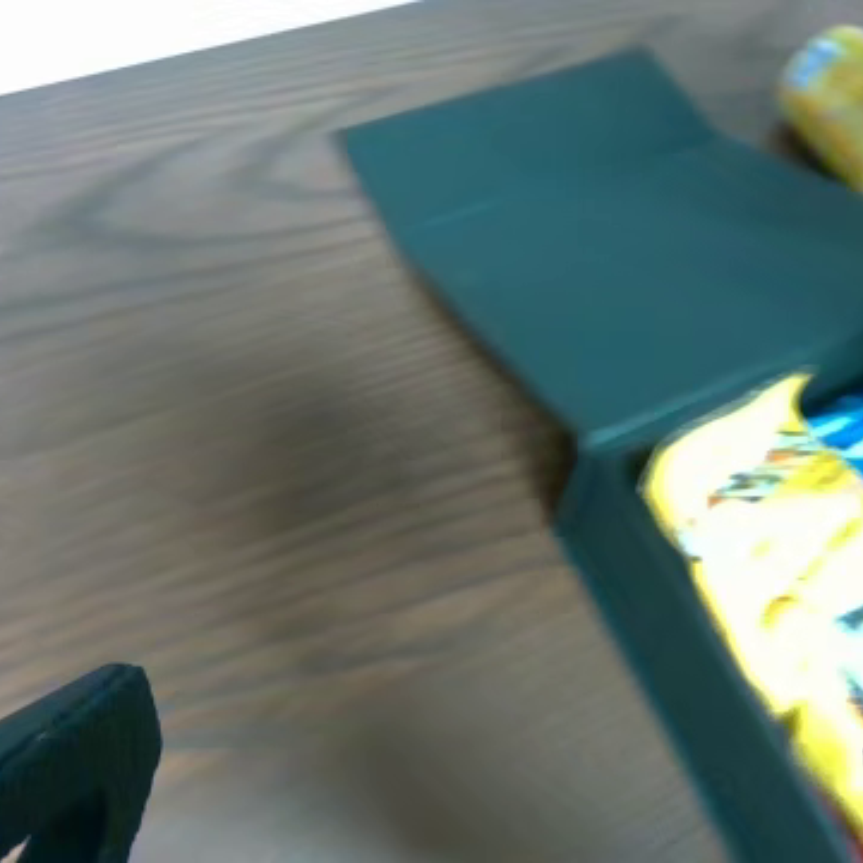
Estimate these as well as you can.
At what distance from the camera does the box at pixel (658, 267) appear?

33.3 centimeters

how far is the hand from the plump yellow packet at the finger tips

19.0 centimeters

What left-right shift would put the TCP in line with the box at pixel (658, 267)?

Right: 6.5 centimeters

